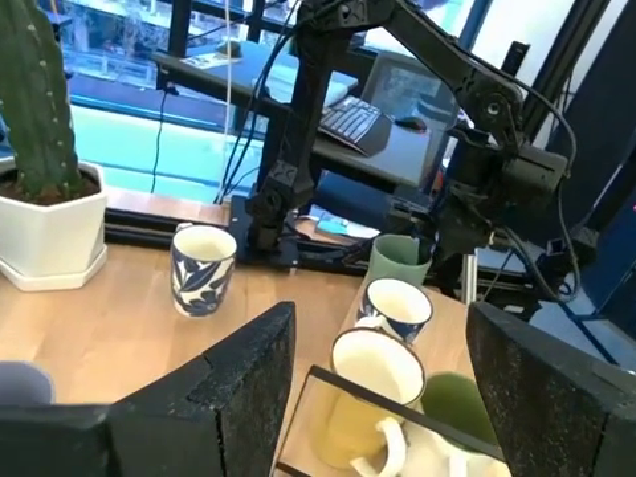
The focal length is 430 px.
Taking error as where the robot ended minus where it should be, in image x increasing rightward: if it should be at the cactus but ended at the yellow mug at (355, 428), is the error negative or positive?
positive
Which way would a fan aimed from the cactus at the blue-rimmed white mug at (202, 243) push the air, left or right as seen by the camera?
right
Treated as a south-up map, would the cactus lie to the south of the blue-rimmed white mug at (202, 243)?
yes
Would the camera flash's light be weaker by the time it reached the blue-rimmed white mug at (202, 243) than at the yellow mug at (355, 428)?
yes
Suppose a tracker confused the two and placed the blue-rimmed white mug at (202, 243) at the yellow mug at (355, 428)'s location. In the image, is its error toward the right or left?
right
Cropping in from just one edge, from which edge, top or bottom, would the blue-rimmed white mug at (202, 243) survive longer than the cactus?
top
